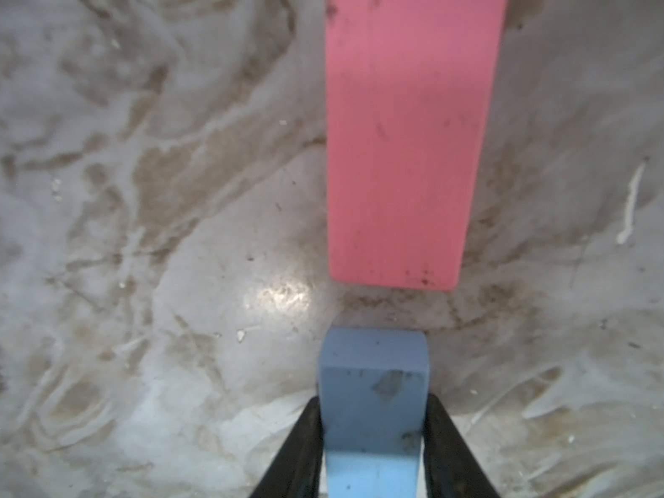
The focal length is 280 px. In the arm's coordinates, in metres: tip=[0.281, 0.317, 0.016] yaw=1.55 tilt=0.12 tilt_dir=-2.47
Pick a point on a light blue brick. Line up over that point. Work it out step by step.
Light blue brick: pixel (374, 394)
Going straight down, the gripper lands at: (376, 412)
Offset right in the picture ≈ 0.001 m
Offset up in the picture ≈ 0.020 m
Picture right, in the arm's axes = (cos(yaw), sin(yaw)) = (cos(1.55), sin(1.55)) = (0.021, 1.000)
Picture up, in the arm's axes = (-sin(yaw), cos(yaw)) = (-1.000, 0.021)
Move = offset right · picture right + offset up · picture up = 0.001 · (0.021, 1.000) + 0.020 · (-1.000, 0.021) = (-0.020, 0.001) m
New position = tip + move = (0.281, 0.317) + (-0.020, 0.001) = (0.261, 0.318) m
Length of the move = √((-0.020)² + 0.001²) = 0.02002 m
Lined up to begin with (within 0.02 m)? 0.02002 ≥ 0.02, so no
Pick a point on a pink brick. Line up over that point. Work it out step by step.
Pink brick: pixel (406, 144)
Going straight down, the gripper lands at: (376, 412)
Offset right in the picture ≈ 0.006 m
Offset up in the picture ≈ 0.079 m
Picture right, in the arm's axes = (cos(yaw), sin(yaw)) = (cos(1.55), sin(1.55)) = (0.021, 1.000)
Picture up, in the arm's axes = (-sin(yaw), cos(yaw)) = (-1.000, 0.021)
Move = offset right · picture right + offset up · picture up = 0.006 · (0.021, 1.000) + 0.079 · (-1.000, 0.021) = (-0.079, 0.008) m
New position = tip + move = (0.281, 0.317) + (-0.079, 0.008) = (0.202, 0.325) m
Length of the move = √((-0.079)² + 0.008²) = 0.079 m
Lined up to begin with (within 0.02 m)? 0.079 ≥ 0.02, so no
